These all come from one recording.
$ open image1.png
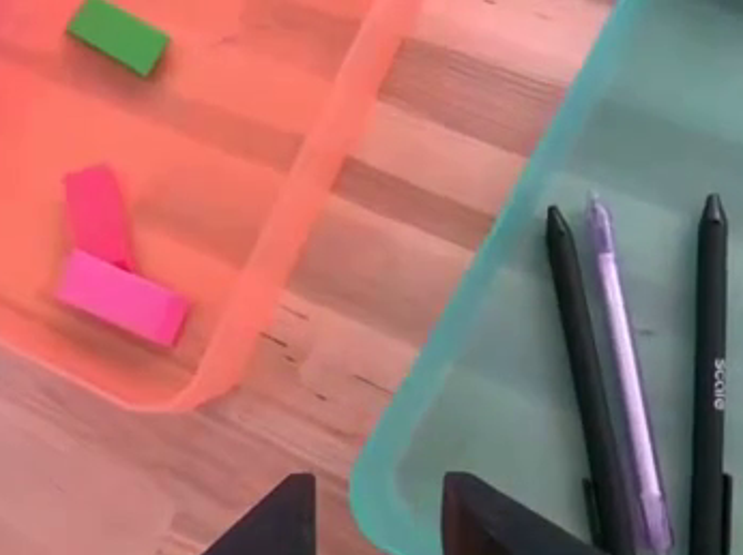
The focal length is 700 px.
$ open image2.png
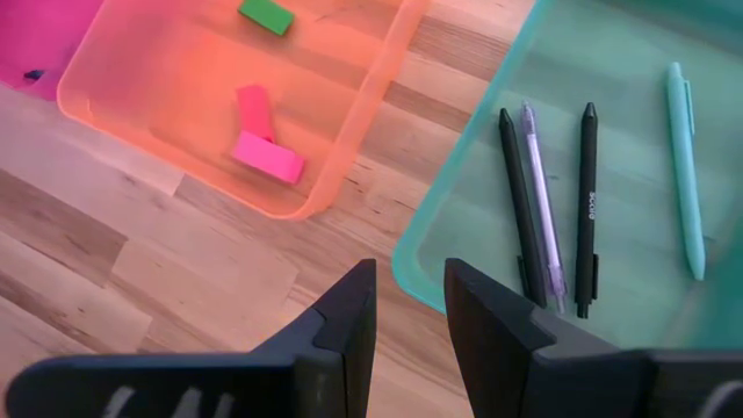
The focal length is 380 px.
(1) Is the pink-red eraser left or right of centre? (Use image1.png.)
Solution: left
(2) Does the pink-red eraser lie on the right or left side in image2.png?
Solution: left
